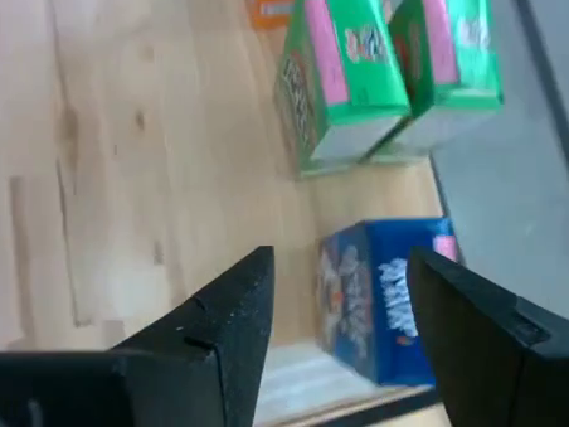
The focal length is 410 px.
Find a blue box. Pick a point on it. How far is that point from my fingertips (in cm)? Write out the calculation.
Where the fingertips would meet: pixel (352, 268), depth ≈ 10.9 cm
Blue box: pixel (378, 294), depth ≈ 17.7 cm
Ahead = object depth - fingertip depth = 17.7 - 10.9 = 6.8 cm
Right of the fingertips ≈ 1.8 cm
Down from the fingertips ≈ 2.3 cm
Distance = √(ahead² + right² + down²) = √(6.8² + 1.8² + 2.3²) = 7.4 cm
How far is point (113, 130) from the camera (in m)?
0.426
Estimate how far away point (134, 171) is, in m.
0.423
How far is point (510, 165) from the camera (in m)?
1.501
